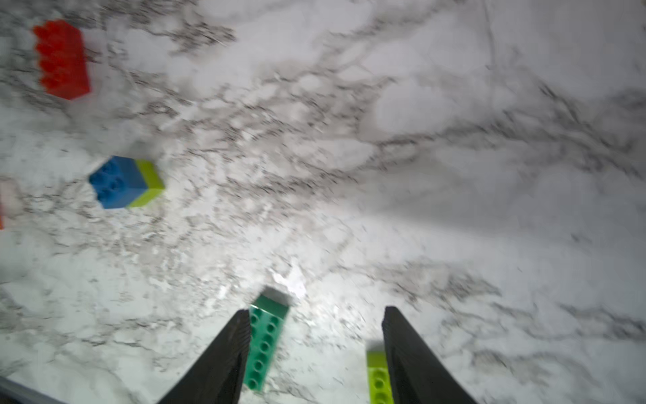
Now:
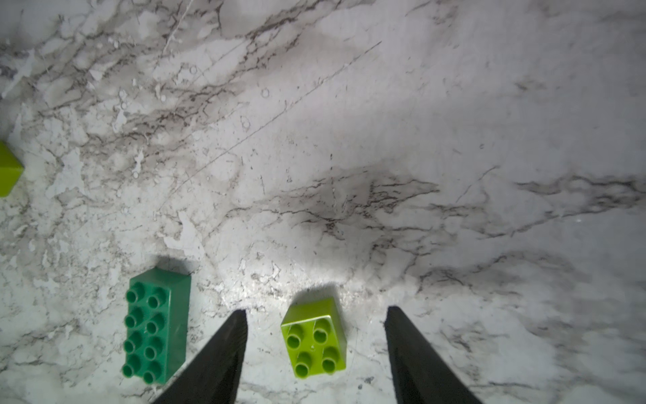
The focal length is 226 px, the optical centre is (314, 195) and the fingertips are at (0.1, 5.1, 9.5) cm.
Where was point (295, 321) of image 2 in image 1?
[377, 367]
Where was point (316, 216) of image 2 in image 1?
[402, 288]
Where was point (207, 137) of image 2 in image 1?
[327, 207]
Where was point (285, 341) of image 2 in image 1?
[371, 381]
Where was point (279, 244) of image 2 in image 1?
[368, 302]
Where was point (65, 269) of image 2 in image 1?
[180, 276]
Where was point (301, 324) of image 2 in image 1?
[383, 371]
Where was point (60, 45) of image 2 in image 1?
[221, 105]
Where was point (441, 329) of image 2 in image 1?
[483, 396]
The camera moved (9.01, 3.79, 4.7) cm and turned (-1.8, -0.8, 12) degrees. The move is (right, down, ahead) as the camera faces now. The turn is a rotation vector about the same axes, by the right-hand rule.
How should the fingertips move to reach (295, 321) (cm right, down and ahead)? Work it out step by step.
In image 1: (377, 367)
Lens distortion: small
Corrected for the turn = (377, 367) rotated by (1.8, 0.8, -12) degrees = (412, 340)
Parallax in x = 412 − 295 = 117 px
Pixels from centre = 412 − 314 = 98 px
Depth = (focal length × move right − pixels from centre × move ahead) / parallax = (226 × 9.01 − 98 × 4.7) / 117 = (2036.26 − 460.6) / 117 = 1575.66 / 117 = 13.5 cm
Right of the camera ≈ -1.2 cm
Down from the camera ≈ 7.0 cm
From the fingertips = (right, down, depth) − fingertips = (-1.2, 7.0, 13.5) − (0.1, 5.1, 9.5) = (-1.3, 1.9, 4.0) cm
Between the fingers? no
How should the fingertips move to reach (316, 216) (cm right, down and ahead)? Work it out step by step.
In image 1: (402, 288)
Lens distortion: small
Corrected for the turn = (402, 288) rotated by (1.8, 0.8, -12) degrees = (421, 260)
Parallax in x = 421 − 316 = 105 px
Pixels from centre = 421 − 314 = 107 px
Depth = (focal length × move right − pixels from centre × move ahead) / parallax = (226 × 9.01 − 107 × 4.7) / 105 = (2036.26 − 502.9) / 105 = 1533.36 / 105 = 14.6 cm
Right of the camera ≈ 0.1 cm
Down from the camera ≈ 1.2 cm
From the fingertips = (right, down, depth) − fingertips = (0.1, 1.2, 14.6) − (0.1, 5.1, 9.5) = (0.0, -3.9, 5.1) cm
Between the fingers? no
